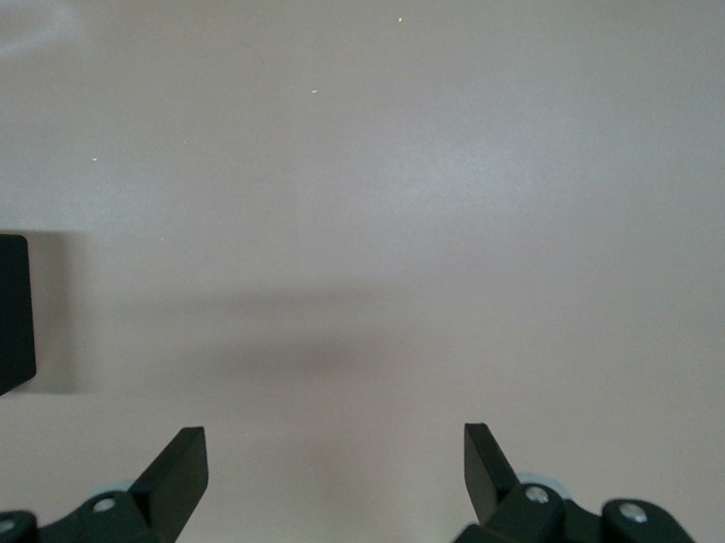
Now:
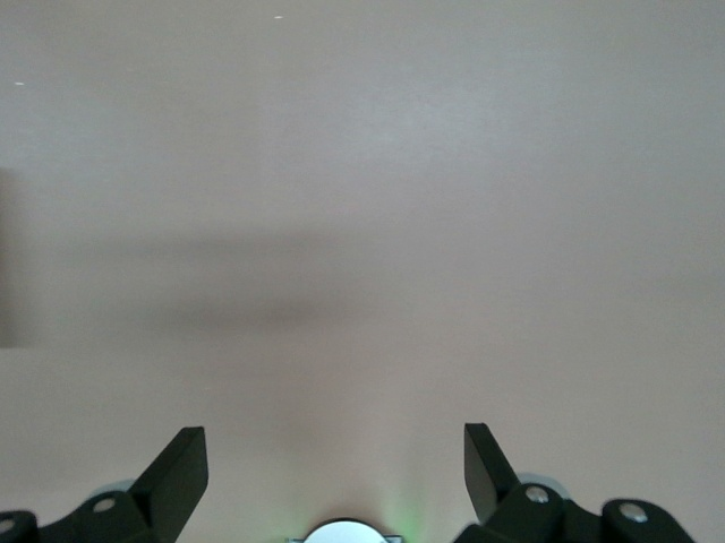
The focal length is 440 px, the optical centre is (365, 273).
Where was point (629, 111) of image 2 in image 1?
[649, 157]
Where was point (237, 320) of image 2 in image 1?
[275, 367]
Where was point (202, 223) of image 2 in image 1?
[244, 275]
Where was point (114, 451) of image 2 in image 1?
hidden
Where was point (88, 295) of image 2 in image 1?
[141, 344]
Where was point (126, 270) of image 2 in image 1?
[175, 320]
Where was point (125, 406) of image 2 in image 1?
hidden
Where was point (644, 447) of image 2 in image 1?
[704, 505]
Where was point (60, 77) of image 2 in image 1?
[127, 151]
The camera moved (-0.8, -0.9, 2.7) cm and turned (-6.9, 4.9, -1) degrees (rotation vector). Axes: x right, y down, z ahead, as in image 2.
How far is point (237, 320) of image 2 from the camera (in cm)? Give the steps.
Same point in image 1: (275, 367)
Lens distortion: small
Corrected for the turn = (275, 367) rotated by (6.9, -4.9, 1) degrees = (236, 312)
Shift in y = 312 - 320 = -8 px, too small to triangulate
Estimated depth: about 62.9 cm
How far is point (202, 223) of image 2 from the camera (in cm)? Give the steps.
Same point in image 1: (244, 275)
Lens distortion: small
Corrected for the turn = (244, 275) rotated by (6.9, -4.9, 1) degrees = (202, 219)
Shift in y = 219 - 223 = -4 px, too small to triangulate
Estimated depth: about 59.6 cm
